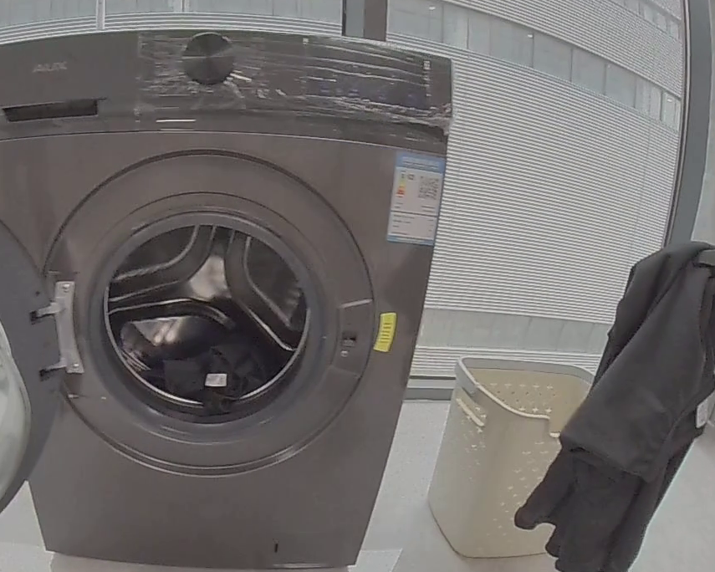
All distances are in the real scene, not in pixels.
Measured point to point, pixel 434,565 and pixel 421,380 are 836 mm apart.
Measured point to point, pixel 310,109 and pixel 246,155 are 91 mm apart.
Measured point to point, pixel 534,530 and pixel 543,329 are 1042 mm apart.
